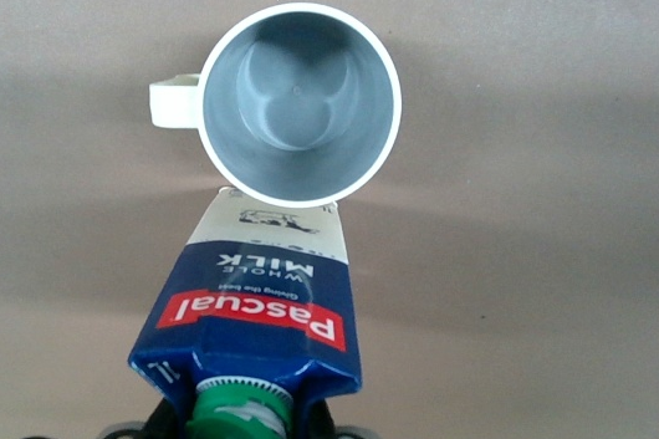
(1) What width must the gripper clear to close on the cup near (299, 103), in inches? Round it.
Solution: Looks like 3 inches.
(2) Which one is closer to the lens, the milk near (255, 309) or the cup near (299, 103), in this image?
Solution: The milk, by the look of it.
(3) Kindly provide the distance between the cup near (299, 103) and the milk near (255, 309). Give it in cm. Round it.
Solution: I get 17 centimeters.
